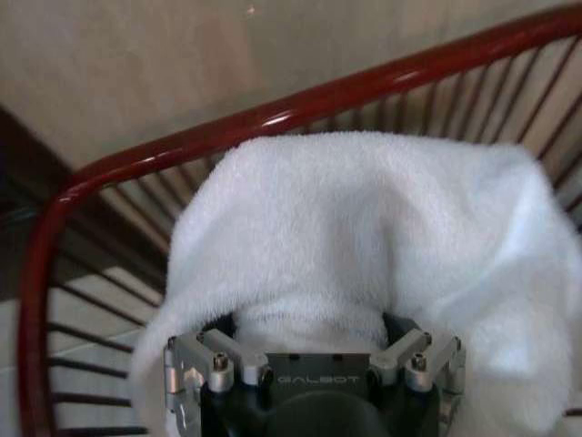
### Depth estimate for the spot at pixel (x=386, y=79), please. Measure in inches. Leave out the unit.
7.4

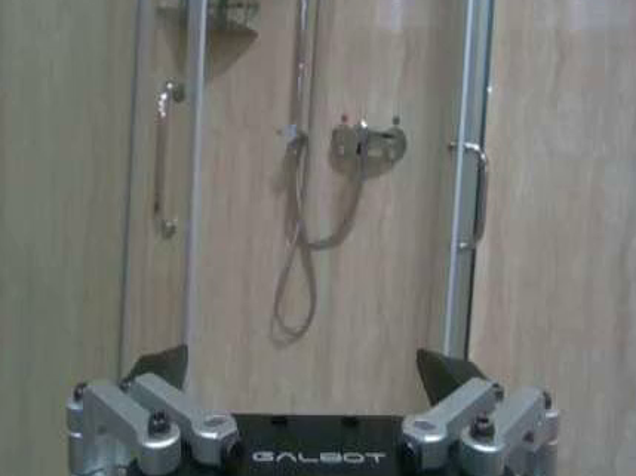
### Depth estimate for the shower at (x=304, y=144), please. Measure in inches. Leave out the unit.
55.4

